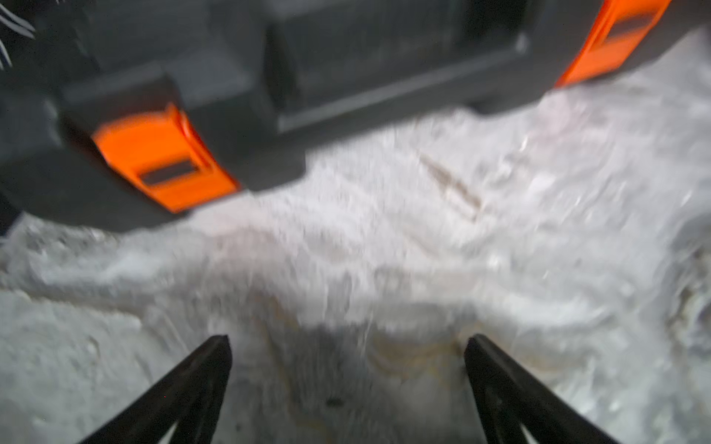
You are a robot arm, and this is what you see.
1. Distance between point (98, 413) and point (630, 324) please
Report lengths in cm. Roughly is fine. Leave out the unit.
23
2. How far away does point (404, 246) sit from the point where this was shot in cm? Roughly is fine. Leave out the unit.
13
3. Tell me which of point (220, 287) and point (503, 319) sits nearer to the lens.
point (503, 319)
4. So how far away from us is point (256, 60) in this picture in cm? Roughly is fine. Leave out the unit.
9
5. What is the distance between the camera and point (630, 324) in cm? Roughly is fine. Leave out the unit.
10
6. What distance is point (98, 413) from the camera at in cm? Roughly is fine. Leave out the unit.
11
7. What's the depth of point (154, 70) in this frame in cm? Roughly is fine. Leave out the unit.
9
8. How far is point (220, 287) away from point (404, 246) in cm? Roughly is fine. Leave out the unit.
10
